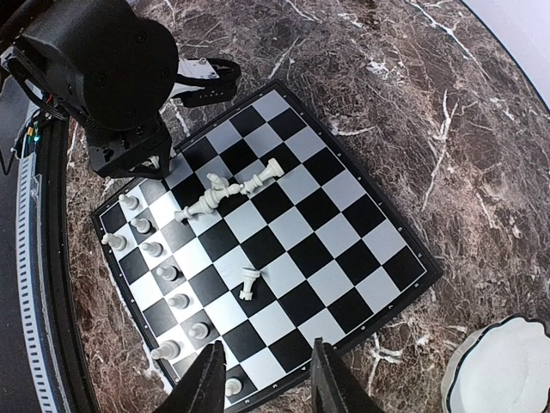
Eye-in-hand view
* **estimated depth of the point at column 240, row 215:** 11.3in
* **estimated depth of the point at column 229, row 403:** 9.3in
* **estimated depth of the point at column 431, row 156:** 11.4in
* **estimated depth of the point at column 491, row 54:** 12.4in
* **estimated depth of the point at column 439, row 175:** 11.1in
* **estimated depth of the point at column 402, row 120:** 12.1in
